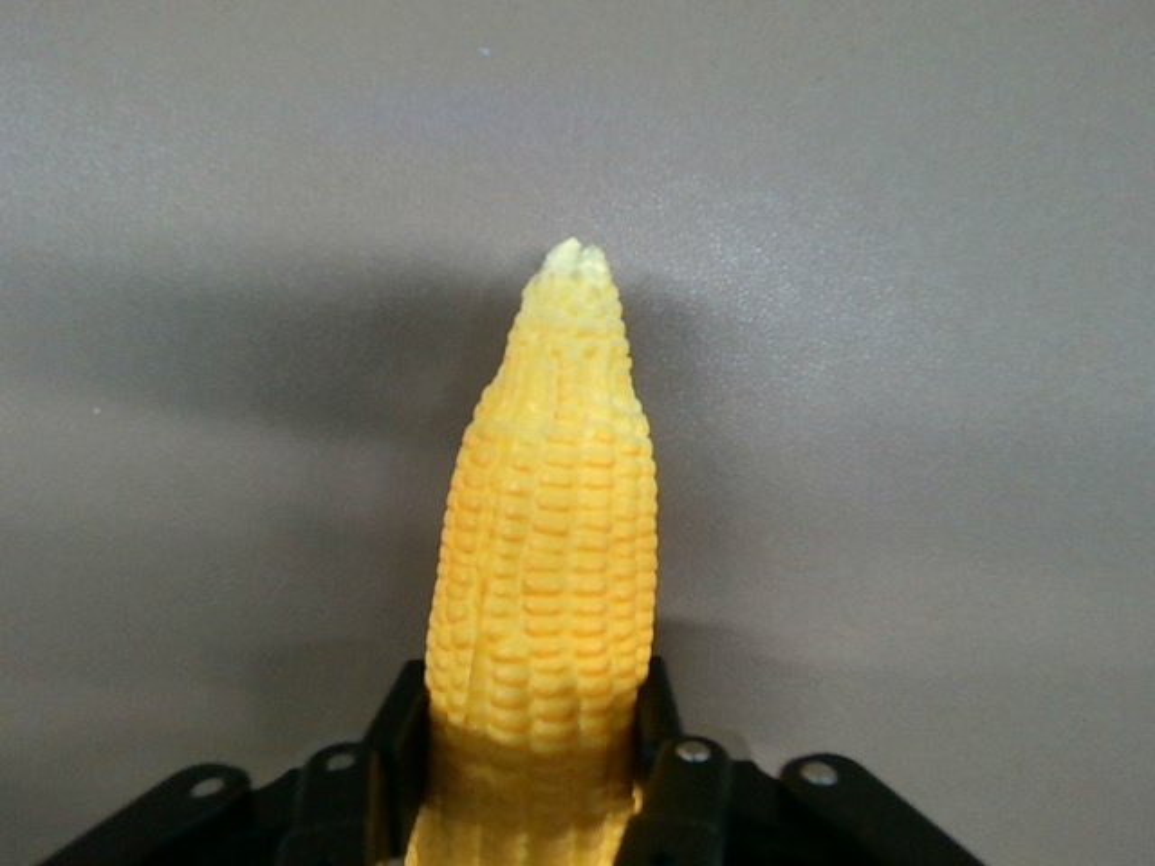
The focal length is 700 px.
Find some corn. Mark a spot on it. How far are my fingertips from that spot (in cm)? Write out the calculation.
Where the fingertips would meet: at (536, 690), depth ≈ 16.4 cm
Corn: at (538, 639), depth ≈ 12.2 cm
Ahead = object depth − fingertip depth = 12.2 − 16.4 = -4.2 cm
Right of the fingertips ≈ 0.3 cm
Down from the fingertips ≈ -2.4 cm
Distance = √(ahead² + right² + down²) = √((-4.2)² + 0.3² + (-2.4)²) = 4.8 cm
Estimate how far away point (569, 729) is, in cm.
12.3
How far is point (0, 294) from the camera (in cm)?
15.1
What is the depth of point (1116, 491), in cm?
15.4
